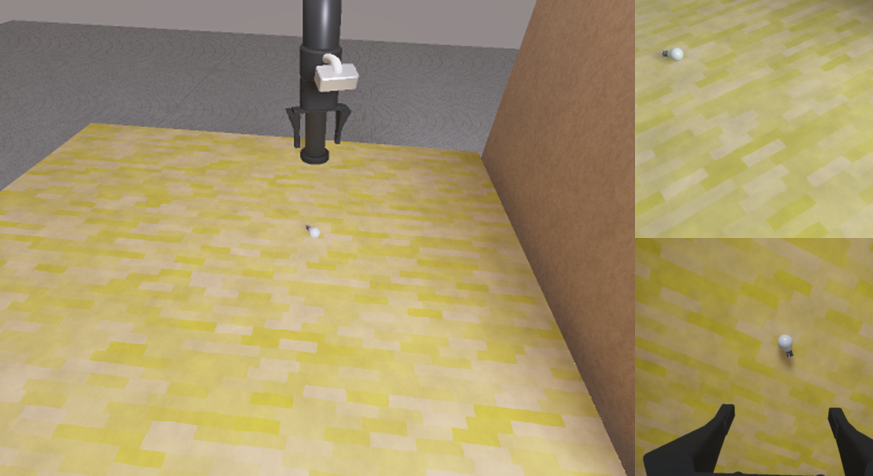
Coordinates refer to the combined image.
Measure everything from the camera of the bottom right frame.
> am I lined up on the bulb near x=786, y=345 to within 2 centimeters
Yes
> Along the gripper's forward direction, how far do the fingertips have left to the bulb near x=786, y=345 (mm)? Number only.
204
